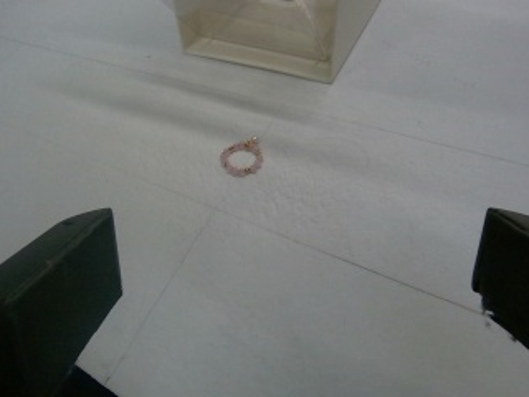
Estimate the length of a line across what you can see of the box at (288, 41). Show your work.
Actual size ≈ 14.6 cm
Edges: (182, 41), (356, 41)
Apparent size = 356 - 182 = 174 px
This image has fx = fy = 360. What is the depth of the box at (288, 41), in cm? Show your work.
Depth = focal length · actual size / apparent size = 360 · 14.6 / 174 = 30.2 cm
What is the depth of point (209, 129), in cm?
25.8
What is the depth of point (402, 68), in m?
0.258
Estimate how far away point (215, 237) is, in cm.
21.1
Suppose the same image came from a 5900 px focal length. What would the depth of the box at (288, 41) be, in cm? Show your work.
Depth = focal length · actual size / apparent size = 5900 · 14.6 / 174 = 495.1 cm
